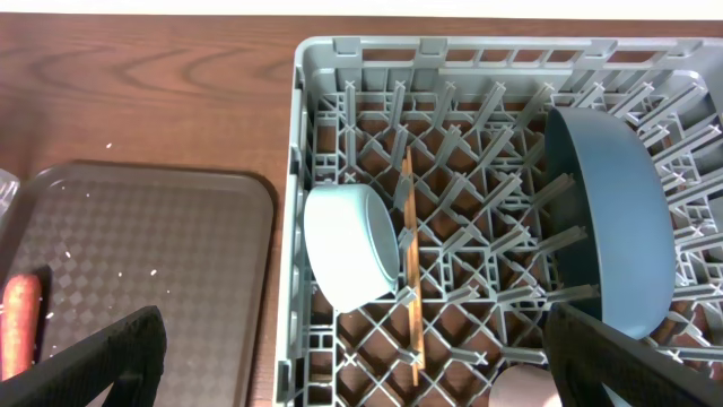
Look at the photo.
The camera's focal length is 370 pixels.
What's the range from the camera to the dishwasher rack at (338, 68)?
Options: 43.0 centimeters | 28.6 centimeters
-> 43.0 centimeters
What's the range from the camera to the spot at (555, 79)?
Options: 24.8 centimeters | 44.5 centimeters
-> 44.5 centimeters
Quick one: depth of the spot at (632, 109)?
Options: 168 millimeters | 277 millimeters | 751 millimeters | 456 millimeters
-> 456 millimeters
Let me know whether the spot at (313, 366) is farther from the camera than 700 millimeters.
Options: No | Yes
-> No
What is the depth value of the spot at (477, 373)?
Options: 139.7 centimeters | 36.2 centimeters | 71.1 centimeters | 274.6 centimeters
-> 36.2 centimeters
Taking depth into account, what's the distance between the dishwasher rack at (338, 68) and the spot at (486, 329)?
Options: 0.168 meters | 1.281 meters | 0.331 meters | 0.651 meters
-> 0.331 meters
